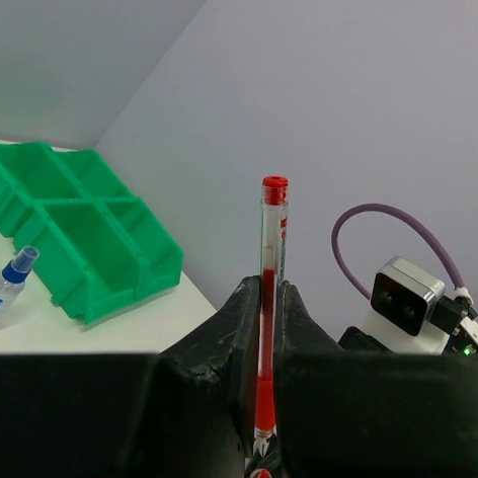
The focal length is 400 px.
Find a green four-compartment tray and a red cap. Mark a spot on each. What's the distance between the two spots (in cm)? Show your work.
Green four-compartment tray: pixel (108, 255), depth ≈ 64.2 cm
Red cap: pixel (275, 184), depth ≈ 12.3 cm
Gap across the image ≈ 28.5 cm
Depth gap = 64.2 - 12.3 = 51.9 cm
Distance = sqrt(gap across the image^2 + depth gap^2) = sqrt(28.5^2 + 51.9^2) = 59.2 cm
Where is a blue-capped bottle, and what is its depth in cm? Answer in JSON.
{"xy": [5, 286], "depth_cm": 41.3}
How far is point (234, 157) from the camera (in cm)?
83.7
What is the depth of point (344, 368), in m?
0.034
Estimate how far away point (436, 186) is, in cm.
72.8
